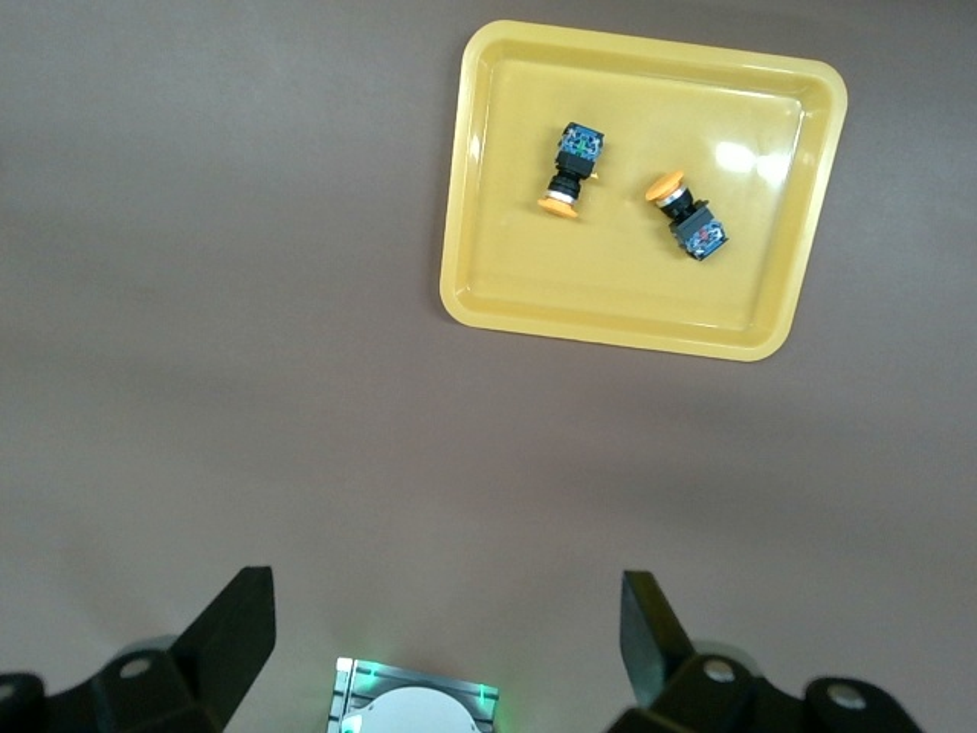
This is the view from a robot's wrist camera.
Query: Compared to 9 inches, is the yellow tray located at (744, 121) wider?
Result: yep
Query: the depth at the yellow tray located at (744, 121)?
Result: It's about 53.6 centimeters away.
